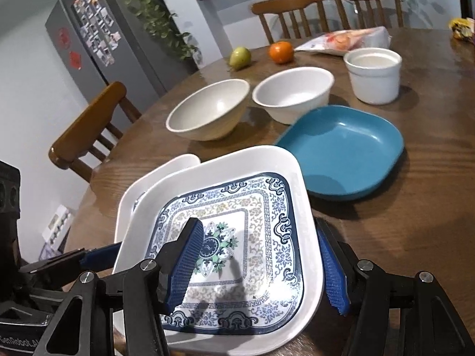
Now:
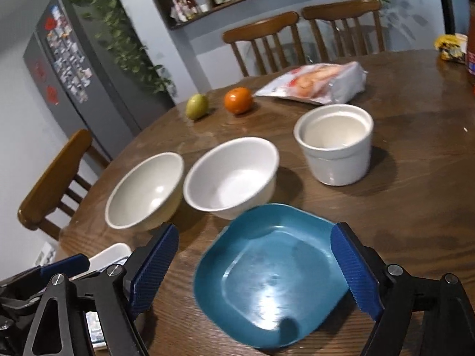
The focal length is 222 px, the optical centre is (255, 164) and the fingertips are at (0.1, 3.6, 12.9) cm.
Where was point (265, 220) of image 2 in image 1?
[326, 119]
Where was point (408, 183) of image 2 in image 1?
[428, 107]
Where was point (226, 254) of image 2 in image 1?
[291, 146]
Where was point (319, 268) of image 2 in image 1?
[371, 152]
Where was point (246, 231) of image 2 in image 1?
[308, 128]
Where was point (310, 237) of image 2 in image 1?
[364, 129]
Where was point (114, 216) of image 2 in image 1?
[176, 124]
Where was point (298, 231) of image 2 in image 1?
[354, 125]
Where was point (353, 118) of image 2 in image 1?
[385, 57]
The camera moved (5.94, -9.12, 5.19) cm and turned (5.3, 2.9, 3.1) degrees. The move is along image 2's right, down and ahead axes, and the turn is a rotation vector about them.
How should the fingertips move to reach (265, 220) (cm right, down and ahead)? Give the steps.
Same point in image 1: (326, 119)
Lens distortion: small
Without the rotation = (326, 119) rotated by (-5.3, -2.9, -3.1) degrees = (311, 137)
Shift in y = 137 − 220 = -83 px
Pixels from centre = 137 − 164 = -27 px
Depth = (focal length × move down − pixels from centre × move ahead) ÷ shift = (222 × (-9.12) − (-27) × 5.19) ÷ (-83) = (-2024.64 − (-140.13)) ÷ (-83) = -1884.51 ÷ (-83) = 22.7 cm
Right of the camera ≈ 1.1 cm
Down from the camera ≈ 5.9 cm
From the fingertips = (right, down, depth) − fingertips = (1.1, 5.9, 22.7) − (0.1, 3.6, 12.9) = (1.0, 2.3, 9.8) cm
Between the fingers? no
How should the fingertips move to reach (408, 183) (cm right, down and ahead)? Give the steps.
Same point in image 1: (428, 107)
Lens distortion: too large to triangulate
Depth ≈ 20.0 cm
Right of the camera ≈ 16.8 cm
Down from the camera ≈ 2.1 cm
From the fingertips = (right, down, depth) − fingertips = (16.8, 2.1, 20.0) − (0.1, 3.6, 12.9) = (16.7, -1.5, 7.1) cm
Between the fingers? no
